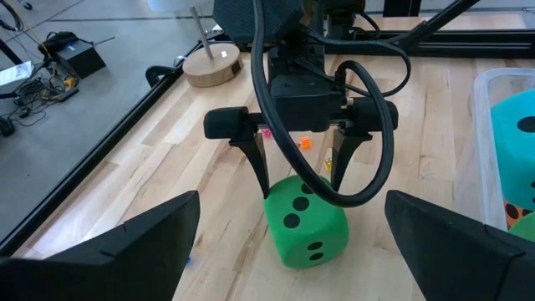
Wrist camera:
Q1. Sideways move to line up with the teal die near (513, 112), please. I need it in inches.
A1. Right: 7.6 in

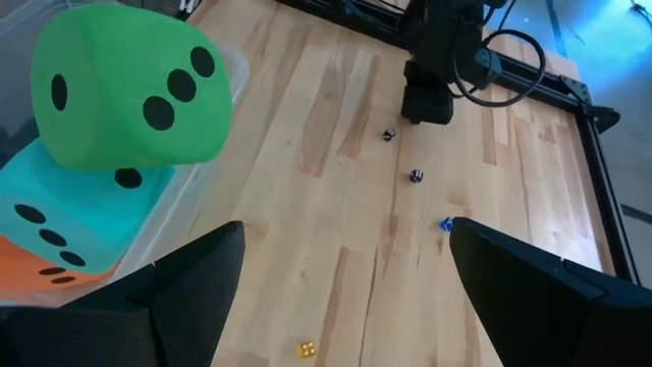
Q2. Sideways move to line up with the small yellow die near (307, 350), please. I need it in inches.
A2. Left: 1.1 in

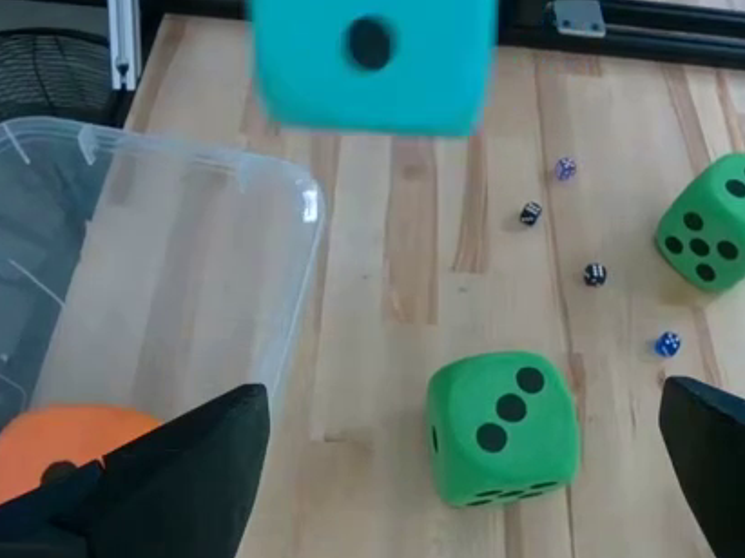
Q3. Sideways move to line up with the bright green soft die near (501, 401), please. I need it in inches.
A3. Right: 1.3 in

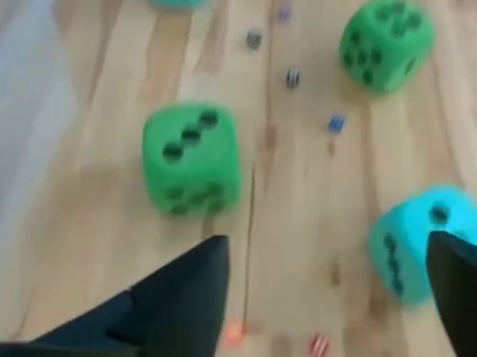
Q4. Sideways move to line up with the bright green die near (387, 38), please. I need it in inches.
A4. Right: 3.3 in

